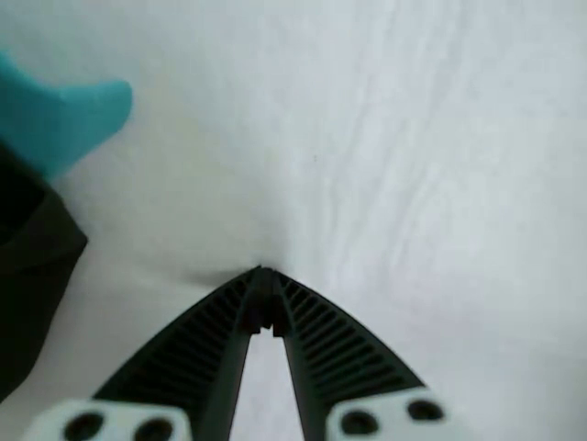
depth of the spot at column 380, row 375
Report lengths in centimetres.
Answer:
Estimated at 8.8 cm.
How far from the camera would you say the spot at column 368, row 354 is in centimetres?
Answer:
I'd estimate 9.3 cm.
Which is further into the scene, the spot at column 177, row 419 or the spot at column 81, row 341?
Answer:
The spot at column 81, row 341 is more distant.
